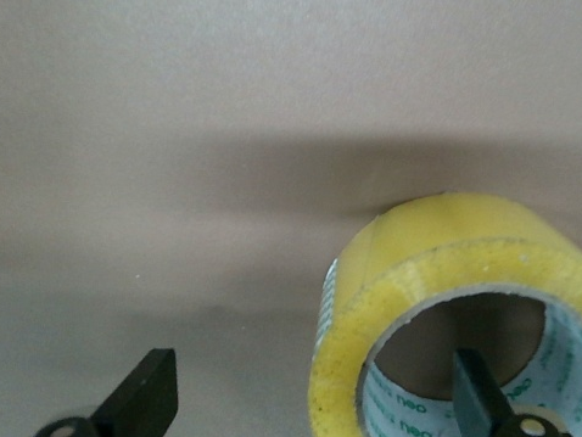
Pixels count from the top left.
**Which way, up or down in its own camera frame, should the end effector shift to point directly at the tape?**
It has to go up to point at the tape.

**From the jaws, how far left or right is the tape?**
1.5in right or so.

